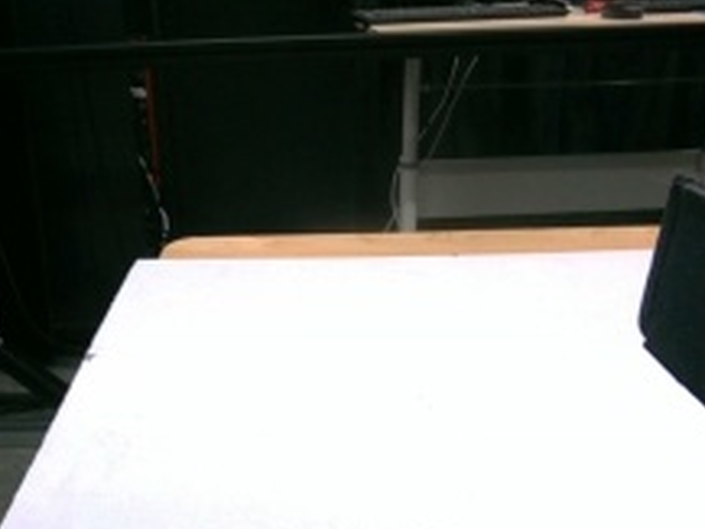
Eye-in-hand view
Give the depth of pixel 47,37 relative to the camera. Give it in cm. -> about 143 centimeters
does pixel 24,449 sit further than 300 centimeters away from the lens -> no
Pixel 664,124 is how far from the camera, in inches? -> about 94 inches
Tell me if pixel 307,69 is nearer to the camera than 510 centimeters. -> yes
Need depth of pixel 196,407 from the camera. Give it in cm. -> about 30 centimeters
